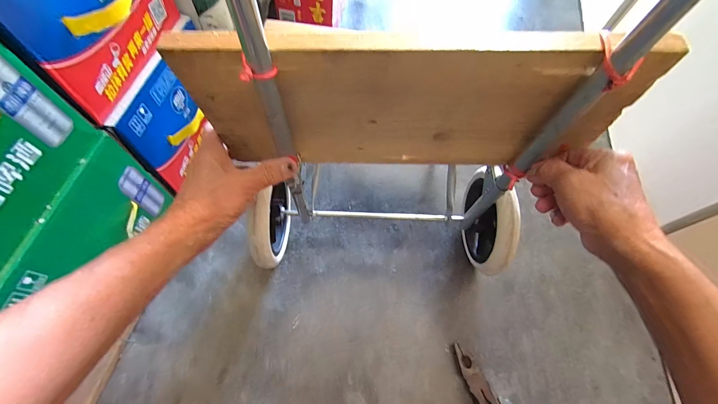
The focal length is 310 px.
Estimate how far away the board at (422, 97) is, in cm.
26.2
